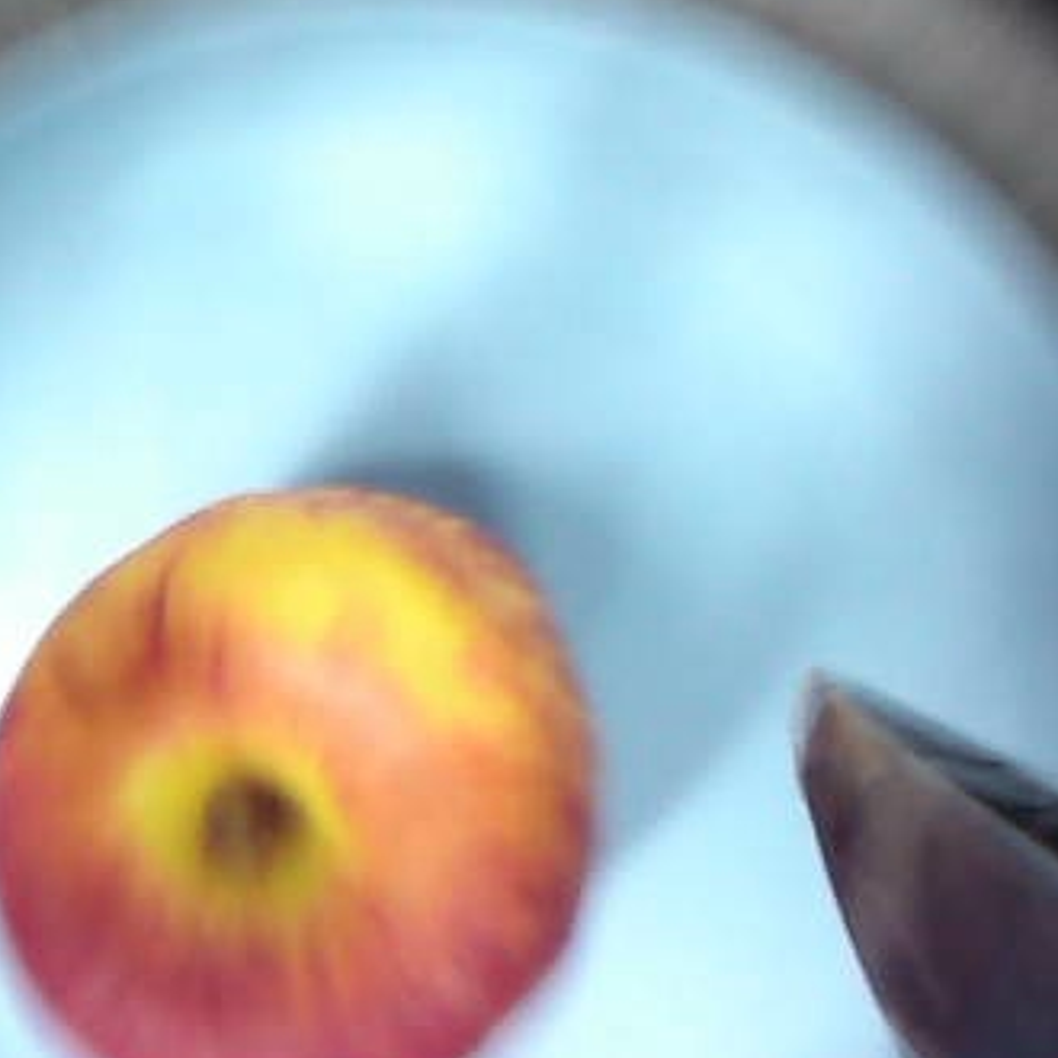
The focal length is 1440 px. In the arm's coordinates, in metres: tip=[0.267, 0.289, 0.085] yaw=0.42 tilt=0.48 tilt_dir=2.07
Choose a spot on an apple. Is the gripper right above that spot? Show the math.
Apple: at (283, 790)
Going straight down, the gripper lands at: (322, 710)
Offset right in the image ≈ -0.004 m
Offset up in the image ≈ -0.008 m
Image right, in the arm's axes = (cos(yaw), sin(yaw)) = (cos(0.42), sin(0.42)) = (0.913, 0.408)
Image up, in the arm's axes = (-sin(yaw), cos(yaw)) = (-0.408, 0.913)
Move = offset right × image right + offset up × image up = -0.004 × (0.913, 0.408) + (-0.008) × (-0.408, 0.913) = (0.000, -0.009) m
New position = tip + move = (0.267, 0.289) + (0.000, -0.009) = (0.267, 0.280) m
Distance to move = √(0.000² + (-0.009)²) = 0.009 m
Lined up (within 0.02 m)? 0.009 < 0.02, so yes
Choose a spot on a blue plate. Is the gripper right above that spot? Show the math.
Blue plate: at (812, 405)
Going straight down, the gripper lands at: (322, 710)
Offset right in the image ≈ 0.065 m
Offset up in the image ≈ 0.038 m
Image right, in the arm's axes = (cos(yaw), sin(yaw)) = (cos(0.42), sin(0.42)) = (0.913, 0.408)
Image up, in the arm's axes = (-sin(yaw), cos(yaw)) = (-0.408, 0.913)
Move = offset right × image right + offset up × image up = 0.065 × (0.913, 0.408) + 0.038 × (-0.408, 0.913) = (0.044, 0.061) m
New position = tip + move = (0.267, 0.289) + (0.044, 0.061) = (0.311, 0.350) m
Distance to move = √(0.044² + 0.061²) = 0.075 m
Lined up (within 0.02 m)? 0.075 ≥ 0.02, so no
